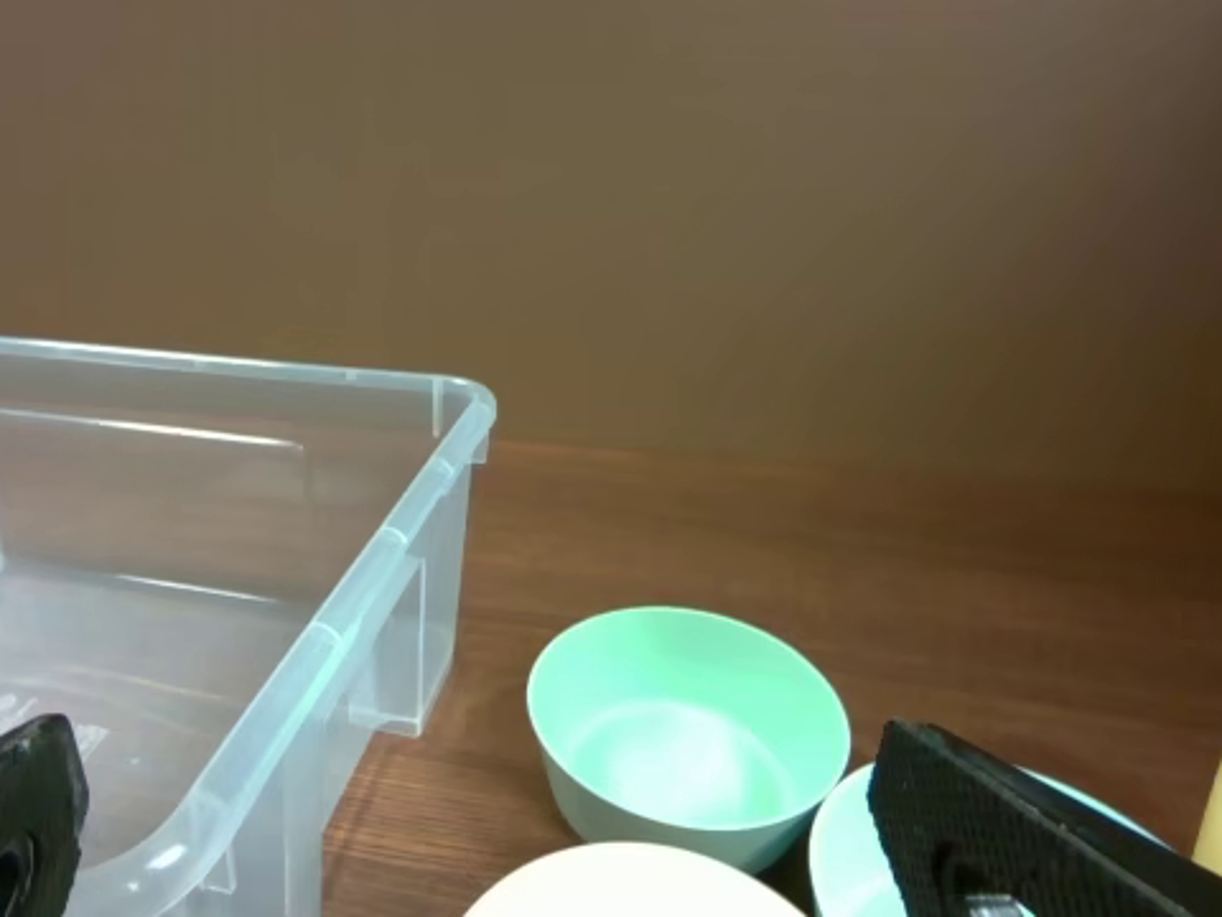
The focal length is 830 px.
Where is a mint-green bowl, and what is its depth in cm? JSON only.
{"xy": [686, 711], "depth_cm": 36.3}
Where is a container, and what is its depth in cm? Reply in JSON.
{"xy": [113, 536], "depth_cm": 45.0}
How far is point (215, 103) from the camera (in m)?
0.568
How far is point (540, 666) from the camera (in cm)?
32.7
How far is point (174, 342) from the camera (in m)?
0.653
